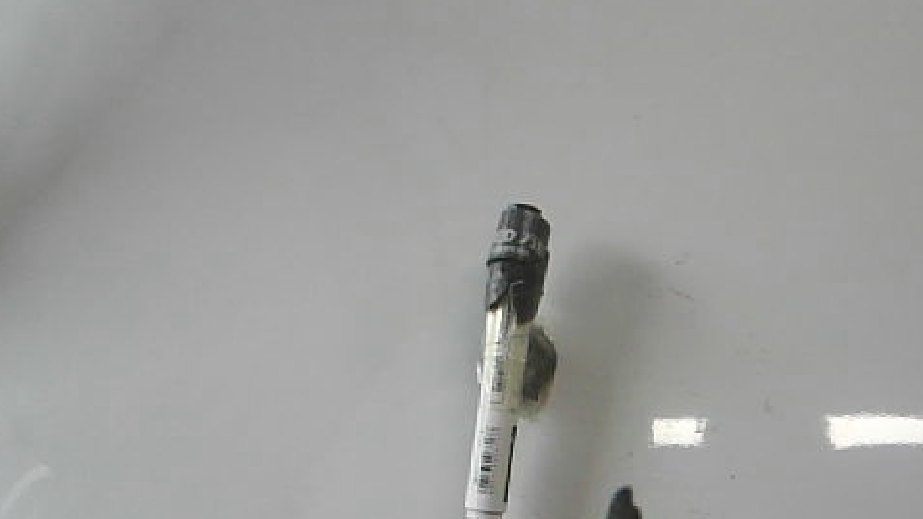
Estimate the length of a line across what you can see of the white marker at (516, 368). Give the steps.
Actual span ≈ 10.9 cm
Edge pixels: (503, 516), (531, 206)
Span in the image = √((531 − 503)² + (516 − 206)²) = 311 px
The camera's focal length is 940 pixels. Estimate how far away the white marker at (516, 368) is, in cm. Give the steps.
Distance from the camera = focal length × actual span ÷ span in the image = 940 × 10.9 ÷ 311 = 32.9 cm
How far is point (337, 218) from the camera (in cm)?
36.5
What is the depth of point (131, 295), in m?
0.36
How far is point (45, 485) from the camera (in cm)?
34.8
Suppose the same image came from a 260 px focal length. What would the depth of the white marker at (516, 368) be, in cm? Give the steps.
Distance from the camera = focal length × actual span ÷ span in the image = 260 × 10.9 ÷ 311 = 9.1 cm
